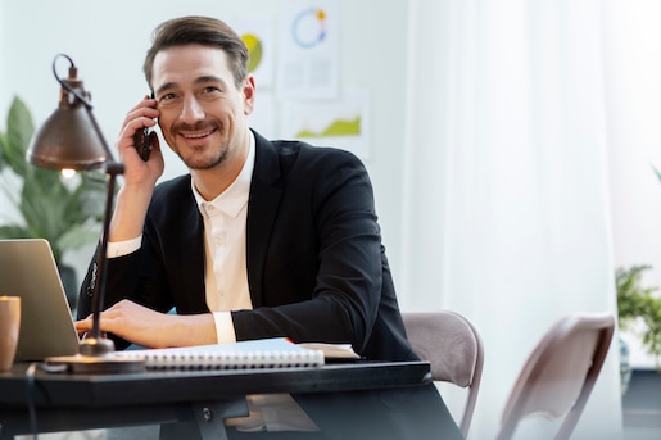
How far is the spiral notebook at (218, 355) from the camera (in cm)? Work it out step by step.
Endpoints: (115, 357), (321, 350)
Actual size: about 30.9 cm
Size in pixels = sqrt((321 - 115)^2 + (357 - 350)^2) = 206 px
Focal length: about 1700 px
Depth = focal length * actual size / size in pixels = 1700 * 30.9 / 206 = 255.0 cm
